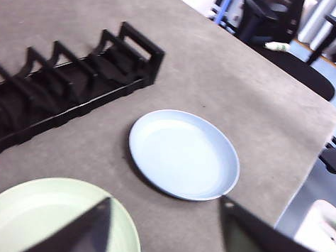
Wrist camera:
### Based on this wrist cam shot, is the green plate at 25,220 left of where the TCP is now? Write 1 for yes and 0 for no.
1

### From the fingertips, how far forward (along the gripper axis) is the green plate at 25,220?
23.2 cm

